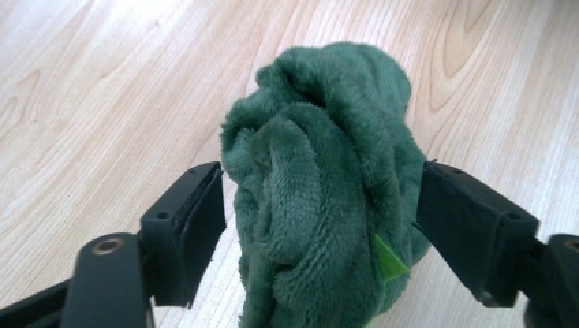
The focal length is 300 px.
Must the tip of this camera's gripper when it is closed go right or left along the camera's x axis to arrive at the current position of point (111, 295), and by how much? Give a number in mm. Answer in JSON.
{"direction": "left", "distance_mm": 41}

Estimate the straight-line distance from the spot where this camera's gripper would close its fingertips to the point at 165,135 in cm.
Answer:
12.9

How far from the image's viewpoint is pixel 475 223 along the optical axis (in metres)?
0.073

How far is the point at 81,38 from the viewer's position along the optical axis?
0.735 feet

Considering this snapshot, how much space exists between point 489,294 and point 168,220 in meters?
0.077

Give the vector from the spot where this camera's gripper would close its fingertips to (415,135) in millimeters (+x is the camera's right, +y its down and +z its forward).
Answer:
(70, -24, 74)

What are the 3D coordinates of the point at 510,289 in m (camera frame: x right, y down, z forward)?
(0.052, 0.030, 0.069)

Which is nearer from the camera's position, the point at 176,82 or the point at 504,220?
the point at 504,220

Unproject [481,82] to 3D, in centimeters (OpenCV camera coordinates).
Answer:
(12.6, -5.3, 19.2)

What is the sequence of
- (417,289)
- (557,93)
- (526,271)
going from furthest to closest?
(557,93)
(417,289)
(526,271)

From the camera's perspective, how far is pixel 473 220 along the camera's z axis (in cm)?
7.4

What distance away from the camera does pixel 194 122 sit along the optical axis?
0.654 ft

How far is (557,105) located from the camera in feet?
0.606

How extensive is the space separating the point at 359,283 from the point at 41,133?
0.777 feet

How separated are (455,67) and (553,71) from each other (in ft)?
0.201

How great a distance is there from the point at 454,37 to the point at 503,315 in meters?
0.174

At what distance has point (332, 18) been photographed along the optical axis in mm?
212

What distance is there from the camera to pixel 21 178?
19.8cm

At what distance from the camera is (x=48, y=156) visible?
0.659 feet

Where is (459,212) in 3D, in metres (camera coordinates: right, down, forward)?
(0.046, 0.013, 0.079)

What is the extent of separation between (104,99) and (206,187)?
171 millimetres

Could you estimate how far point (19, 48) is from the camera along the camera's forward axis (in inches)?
8.88

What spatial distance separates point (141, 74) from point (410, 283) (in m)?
0.223

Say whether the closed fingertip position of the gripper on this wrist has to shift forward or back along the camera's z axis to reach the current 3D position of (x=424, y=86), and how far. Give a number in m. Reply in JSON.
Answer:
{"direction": "forward", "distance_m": 0.081}

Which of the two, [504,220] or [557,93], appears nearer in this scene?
[504,220]

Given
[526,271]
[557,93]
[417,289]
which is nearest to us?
[526,271]
